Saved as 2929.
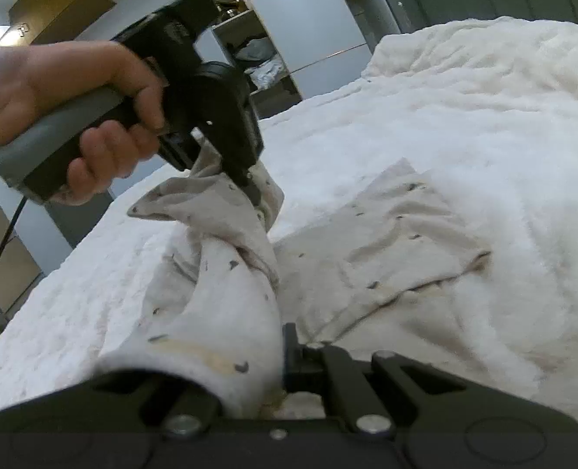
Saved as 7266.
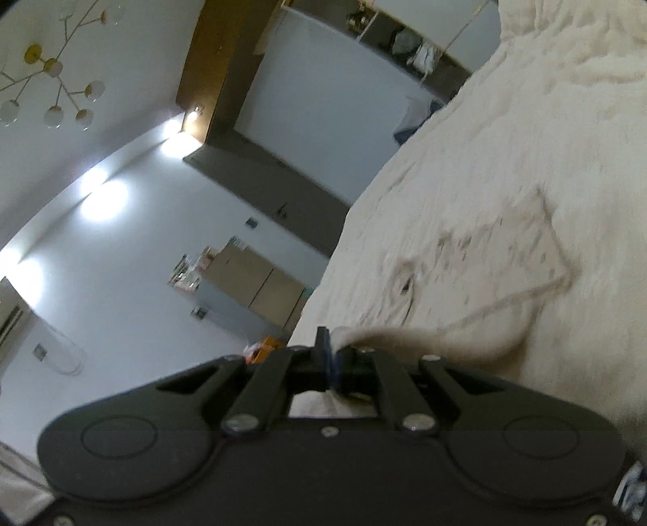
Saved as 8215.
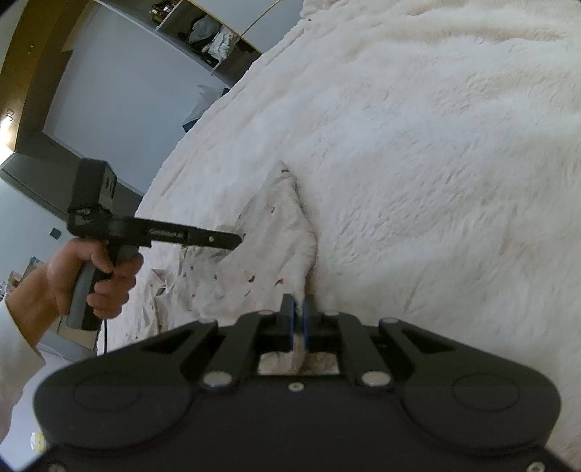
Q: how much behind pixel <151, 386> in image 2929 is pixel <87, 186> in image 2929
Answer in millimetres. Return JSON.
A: {"result_mm": 119}
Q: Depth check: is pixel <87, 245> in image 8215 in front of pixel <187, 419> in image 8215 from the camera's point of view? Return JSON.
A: {"result": false}
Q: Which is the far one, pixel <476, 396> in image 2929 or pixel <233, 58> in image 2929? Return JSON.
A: {"result": "pixel <233, 58> in image 2929"}
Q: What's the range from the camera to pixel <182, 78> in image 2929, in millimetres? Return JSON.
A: {"result_mm": 202}
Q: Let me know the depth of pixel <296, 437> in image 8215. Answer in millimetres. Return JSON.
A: {"result_mm": 41}
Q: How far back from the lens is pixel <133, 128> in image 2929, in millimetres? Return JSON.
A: {"result_mm": 201}
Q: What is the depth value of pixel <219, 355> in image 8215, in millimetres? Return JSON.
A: {"result_mm": 68}
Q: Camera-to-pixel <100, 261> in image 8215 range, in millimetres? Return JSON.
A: {"result_mm": 226}
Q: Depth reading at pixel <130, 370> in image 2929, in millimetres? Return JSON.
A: {"result_mm": 74}
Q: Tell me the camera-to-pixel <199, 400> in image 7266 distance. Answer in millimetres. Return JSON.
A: {"result_mm": 63}
